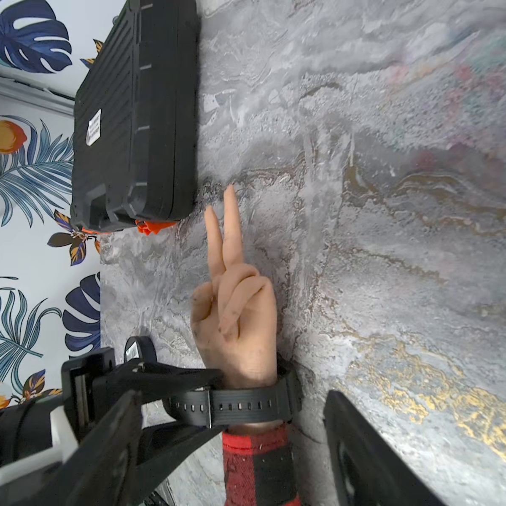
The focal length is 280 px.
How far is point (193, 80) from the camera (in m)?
0.35
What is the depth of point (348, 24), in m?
0.22
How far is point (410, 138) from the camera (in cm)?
18.4
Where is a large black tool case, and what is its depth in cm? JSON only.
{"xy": [135, 97], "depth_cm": 33.1}
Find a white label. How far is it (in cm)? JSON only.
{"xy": [93, 129], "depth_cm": 47.2}
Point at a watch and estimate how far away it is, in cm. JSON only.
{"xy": [209, 408], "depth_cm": 20.8}
